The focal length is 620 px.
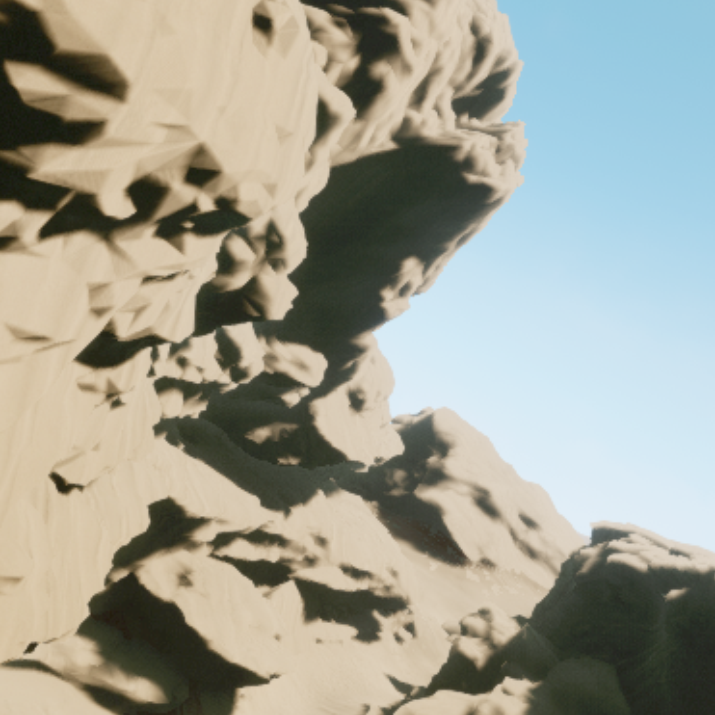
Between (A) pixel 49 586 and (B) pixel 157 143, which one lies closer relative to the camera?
(B) pixel 157 143

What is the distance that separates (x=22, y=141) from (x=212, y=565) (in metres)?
33.9

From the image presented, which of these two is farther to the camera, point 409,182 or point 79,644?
point 409,182

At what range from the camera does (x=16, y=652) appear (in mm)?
12686

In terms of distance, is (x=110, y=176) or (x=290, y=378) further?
(x=290, y=378)

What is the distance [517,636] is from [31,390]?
3952 cm

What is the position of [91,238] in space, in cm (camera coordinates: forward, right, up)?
(1285, -537, 255)

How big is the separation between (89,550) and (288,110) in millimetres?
13274

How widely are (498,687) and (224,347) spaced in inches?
998

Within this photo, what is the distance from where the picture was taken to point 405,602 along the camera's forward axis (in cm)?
5837

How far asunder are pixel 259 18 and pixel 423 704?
36.7 m

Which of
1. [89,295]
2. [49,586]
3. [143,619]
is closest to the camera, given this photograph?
[89,295]

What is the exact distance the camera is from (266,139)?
1484cm

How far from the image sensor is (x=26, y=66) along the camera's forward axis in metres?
9.96

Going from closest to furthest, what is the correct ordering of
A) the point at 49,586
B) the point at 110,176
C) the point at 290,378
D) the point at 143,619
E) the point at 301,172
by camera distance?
1. the point at 110,176
2. the point at 49,586
3. the point at 301,172
4. the point at 143,619
5. the point at 290,378

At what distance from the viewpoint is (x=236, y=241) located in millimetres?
23411

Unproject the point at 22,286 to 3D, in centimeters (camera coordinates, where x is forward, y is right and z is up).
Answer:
(1156, -596, 140)

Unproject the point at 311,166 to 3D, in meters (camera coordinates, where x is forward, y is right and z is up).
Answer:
(26.99, -2.04, 8.74)

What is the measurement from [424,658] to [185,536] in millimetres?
32733

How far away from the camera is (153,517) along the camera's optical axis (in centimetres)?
3605

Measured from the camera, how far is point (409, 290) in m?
49.8

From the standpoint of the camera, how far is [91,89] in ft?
34.9

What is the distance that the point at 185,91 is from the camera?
39.4 ft
